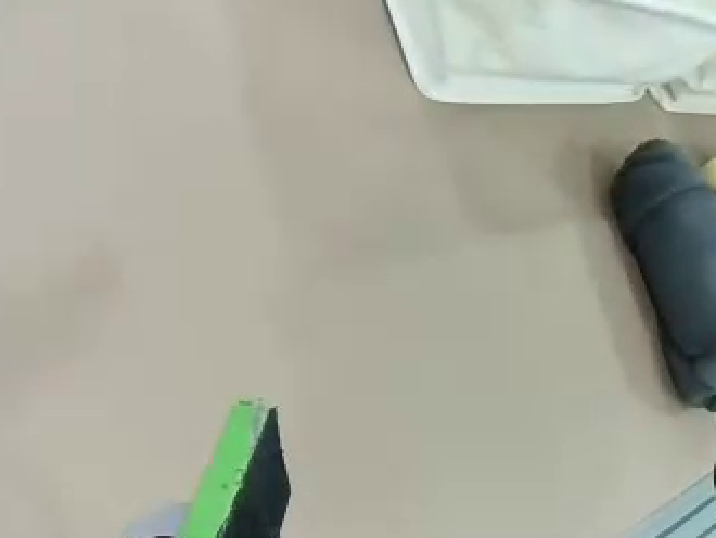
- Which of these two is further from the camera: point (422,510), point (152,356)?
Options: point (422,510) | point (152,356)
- point (422,510)
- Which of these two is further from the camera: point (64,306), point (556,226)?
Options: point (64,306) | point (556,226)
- point (556,226)
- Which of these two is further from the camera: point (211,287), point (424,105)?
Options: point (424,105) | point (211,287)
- point (424,105)
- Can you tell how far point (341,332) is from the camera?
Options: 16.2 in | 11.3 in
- 16.2 in
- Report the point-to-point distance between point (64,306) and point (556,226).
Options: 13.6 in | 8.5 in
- 13.6 in
